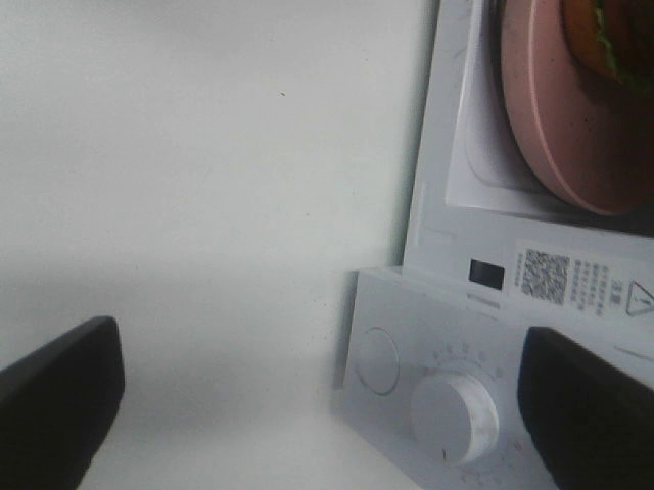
So how far away from us is pixel (476, 308) in this picture? Reply in plain English. -> Roughly 23.5 centimetres from the viewpoint.
How far away does pixel (45, 81) sit from the point where this was shot? Reply in plain English. -> Approximately 22.0 centimetres.
Less than 4 centimetres from the camera: is that where pixel (54, 358) is? Return a boolean. -> false
For this image, is pixel (649, 432) less than 5 centimetres away from the camera? Return a boolean. -> false
Between pixel (133, 196) and pixel (428, 169), which is at greater depth? Reply in plain English. -> My answer is pixel (428, 169).
I'd like to know the distance between pixel (649, 432) and pixel (428, 169). Reply in plain English. -> 22.2 centimetres or so.
